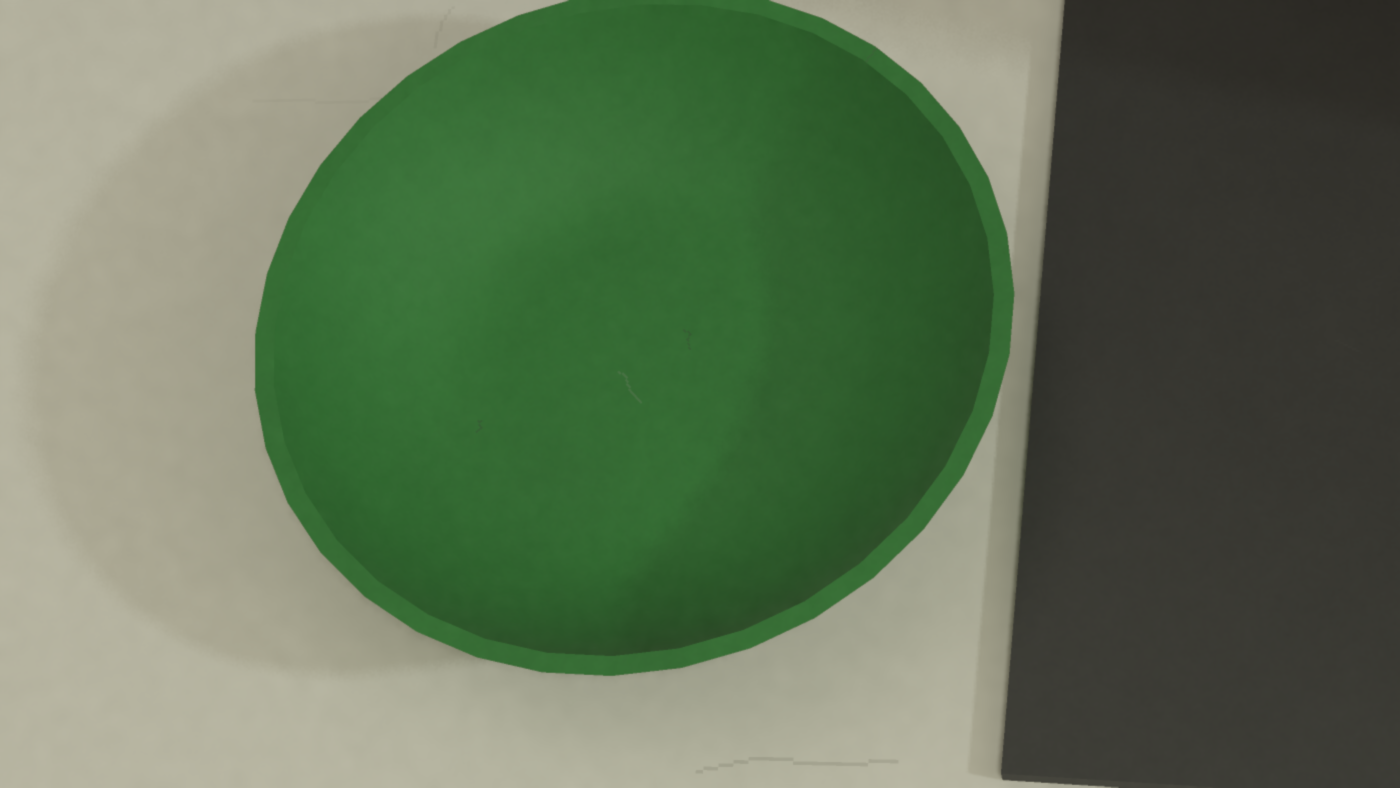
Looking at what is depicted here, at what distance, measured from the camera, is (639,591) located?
1.469 feet

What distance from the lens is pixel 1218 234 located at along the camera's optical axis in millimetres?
462

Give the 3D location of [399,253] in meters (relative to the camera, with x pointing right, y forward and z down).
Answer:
(-0.047, 0.474, -0.022)

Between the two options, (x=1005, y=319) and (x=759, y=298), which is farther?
(x=759, y=298)

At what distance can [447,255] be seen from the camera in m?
0.477

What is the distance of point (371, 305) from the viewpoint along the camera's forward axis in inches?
18.51

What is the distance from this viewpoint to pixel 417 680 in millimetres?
455

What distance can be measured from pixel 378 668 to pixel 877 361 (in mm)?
89

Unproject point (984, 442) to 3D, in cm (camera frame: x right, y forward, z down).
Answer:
(4.3, 45.7, 0.7)

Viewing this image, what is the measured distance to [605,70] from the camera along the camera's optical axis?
0.477 meters

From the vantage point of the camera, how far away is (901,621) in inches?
17.56

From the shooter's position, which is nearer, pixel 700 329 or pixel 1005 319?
pixel 1005 319

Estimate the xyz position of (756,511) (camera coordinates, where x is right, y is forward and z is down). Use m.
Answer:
(0.009, 0.453, 0.018)

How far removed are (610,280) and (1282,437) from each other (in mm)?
107

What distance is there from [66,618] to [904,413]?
0.441ft

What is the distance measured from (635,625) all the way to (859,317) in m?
0.062

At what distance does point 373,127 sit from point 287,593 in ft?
0.242

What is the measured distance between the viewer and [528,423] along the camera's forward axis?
466 millimetres

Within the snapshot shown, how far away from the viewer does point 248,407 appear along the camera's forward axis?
48.0 cm

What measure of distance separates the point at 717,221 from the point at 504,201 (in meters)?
0.034
